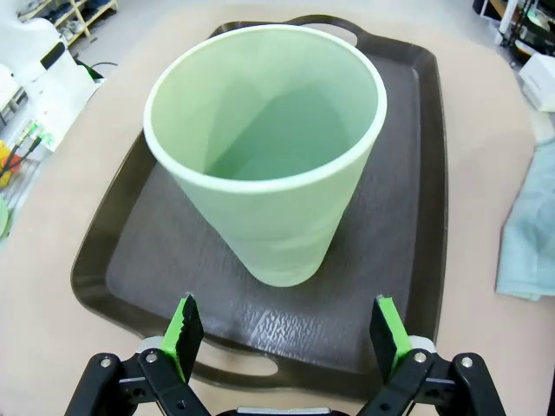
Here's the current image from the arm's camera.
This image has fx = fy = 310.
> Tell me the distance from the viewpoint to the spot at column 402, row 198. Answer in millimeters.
About 255 mm
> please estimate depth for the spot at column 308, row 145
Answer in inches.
About 7.1 in
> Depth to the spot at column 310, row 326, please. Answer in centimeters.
About 21.5 cm
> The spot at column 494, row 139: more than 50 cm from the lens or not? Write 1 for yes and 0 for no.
0
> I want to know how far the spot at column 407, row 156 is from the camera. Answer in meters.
About 0.276 m
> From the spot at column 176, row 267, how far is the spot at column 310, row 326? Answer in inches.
About 4.5 in
